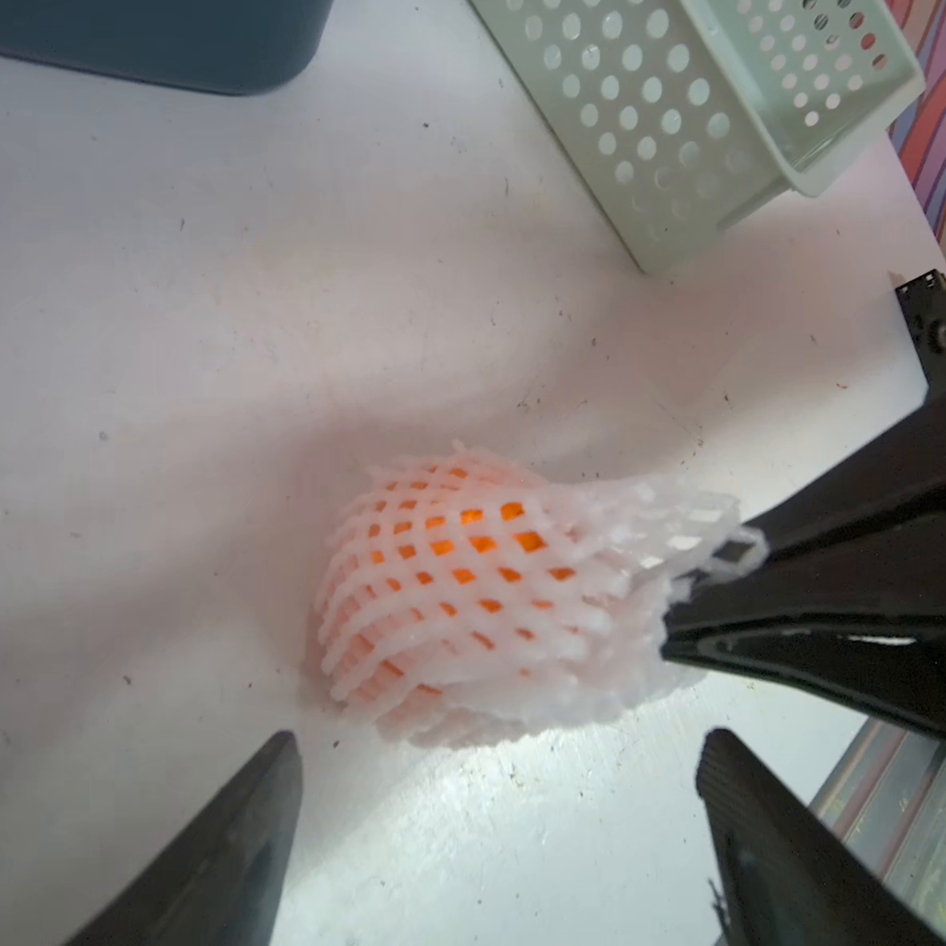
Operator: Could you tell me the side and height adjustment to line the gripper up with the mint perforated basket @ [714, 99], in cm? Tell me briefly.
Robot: Shift 8.2 cm to the right and 11.1 cm up.
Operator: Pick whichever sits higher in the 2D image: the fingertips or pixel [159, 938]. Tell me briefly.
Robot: In the 2D image, the fingertips appear higher than pixel [159, 938].
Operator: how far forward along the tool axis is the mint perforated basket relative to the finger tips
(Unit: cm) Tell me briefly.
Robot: Still 17.9 cm.
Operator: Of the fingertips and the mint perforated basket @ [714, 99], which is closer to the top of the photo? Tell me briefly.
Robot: The mint perforated basket @ [714, 99] is nearer the top of the photo than the fingertips.
